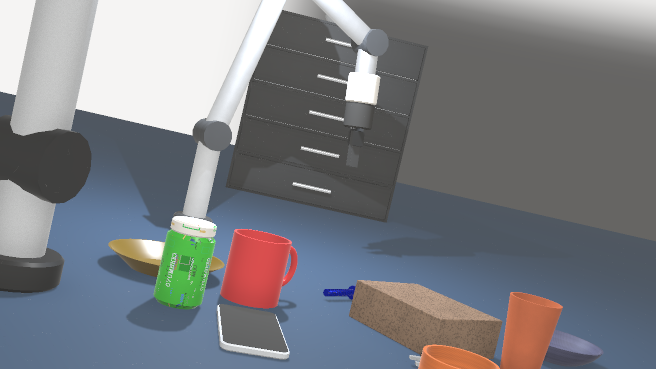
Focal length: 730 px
[INFO] estimated 3D distance, the box seen at <423, 317> to the mug seen at <257, 268>: 9.1 inches
[INFO] line length the spot at <201, 170> to the spot at <328, 126>: 40.9 inches
[INFO] the box seen at <423, 317> distance from lens: 37.7 inches
[INFO] further back: the mug seen at <257, 268> or the spot at <382, 73>: the spot at <382, 73>
[INFO] relative depth the spot at <201, 170> wrt the jar seen at <185, 263>: 20.3 inches
[INFO] range to the phone seen at <250, 332>: 33.6 inches
